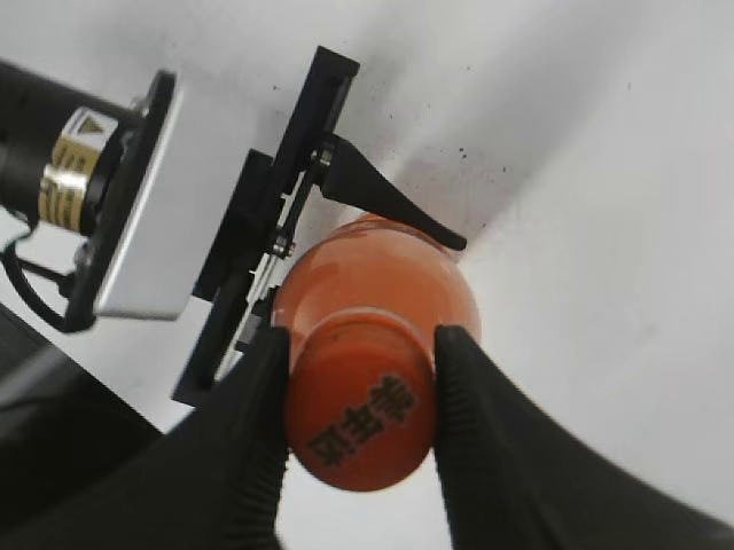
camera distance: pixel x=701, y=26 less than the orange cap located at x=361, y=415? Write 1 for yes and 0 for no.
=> 0
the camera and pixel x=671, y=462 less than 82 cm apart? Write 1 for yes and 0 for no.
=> 1
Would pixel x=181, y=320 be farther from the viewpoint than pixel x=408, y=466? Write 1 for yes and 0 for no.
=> 1
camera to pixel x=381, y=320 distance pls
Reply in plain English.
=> Pixel x=381, y=320 is at a depth of 11.2 cm.
